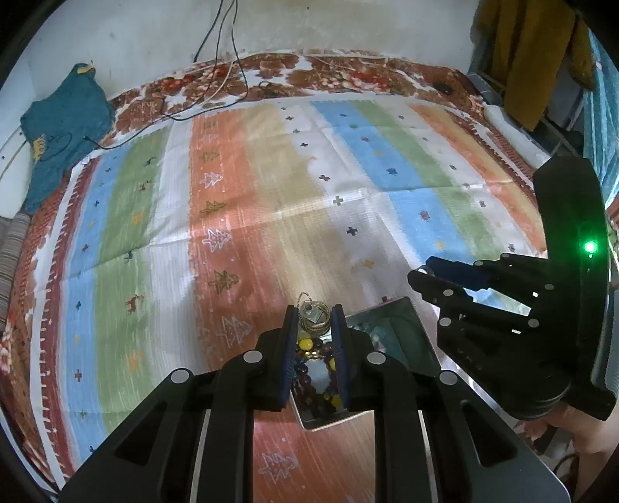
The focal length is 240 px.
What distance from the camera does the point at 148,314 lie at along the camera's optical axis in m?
0.246

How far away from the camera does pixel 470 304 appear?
117mm

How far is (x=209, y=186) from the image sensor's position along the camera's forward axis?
0.369m

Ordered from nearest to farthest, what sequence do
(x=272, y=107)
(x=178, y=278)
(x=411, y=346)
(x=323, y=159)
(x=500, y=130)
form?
1. (x=411, y=346)
2. (x=178, y=278)
3. (x=323, y=159)
4. (x=272, y=107)
5. (x=500, y=130)

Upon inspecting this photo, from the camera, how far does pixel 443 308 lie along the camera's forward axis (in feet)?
0.419

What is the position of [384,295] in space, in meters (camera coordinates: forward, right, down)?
(0.297, 0.092, 0.052)

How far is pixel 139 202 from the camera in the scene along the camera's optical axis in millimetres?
338

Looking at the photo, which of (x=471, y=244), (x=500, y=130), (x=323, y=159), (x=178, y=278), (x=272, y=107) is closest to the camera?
(x=178, y=278)

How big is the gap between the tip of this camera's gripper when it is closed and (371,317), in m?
0.125

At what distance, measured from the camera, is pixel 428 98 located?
69.3 centimetres

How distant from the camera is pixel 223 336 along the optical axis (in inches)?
9.66

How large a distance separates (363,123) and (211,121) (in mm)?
376

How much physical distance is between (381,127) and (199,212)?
0.466m

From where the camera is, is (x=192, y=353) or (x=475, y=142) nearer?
(x=192, y=353)

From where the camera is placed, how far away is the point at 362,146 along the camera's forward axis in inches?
18.15

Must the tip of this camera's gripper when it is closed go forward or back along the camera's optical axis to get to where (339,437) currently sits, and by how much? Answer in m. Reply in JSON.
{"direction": "forward", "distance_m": 0.066}

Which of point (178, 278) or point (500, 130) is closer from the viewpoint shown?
point (178, 278)

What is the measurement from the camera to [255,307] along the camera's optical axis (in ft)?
0.896

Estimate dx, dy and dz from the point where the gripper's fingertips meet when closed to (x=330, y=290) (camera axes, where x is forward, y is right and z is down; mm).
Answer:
(165, 22, 9)

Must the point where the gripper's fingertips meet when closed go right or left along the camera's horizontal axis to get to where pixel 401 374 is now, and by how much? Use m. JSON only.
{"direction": "right", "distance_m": 0.028}

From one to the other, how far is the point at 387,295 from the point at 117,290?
382 millimetres

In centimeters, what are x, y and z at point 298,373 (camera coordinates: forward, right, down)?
(23.5, -1.6, 12.8)

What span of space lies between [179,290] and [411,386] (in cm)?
29.1

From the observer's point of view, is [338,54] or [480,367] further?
[338,54]

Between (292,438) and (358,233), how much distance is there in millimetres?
283

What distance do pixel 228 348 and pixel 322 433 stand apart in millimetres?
139

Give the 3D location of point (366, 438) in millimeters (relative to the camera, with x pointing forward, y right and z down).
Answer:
(194, 56, 195)
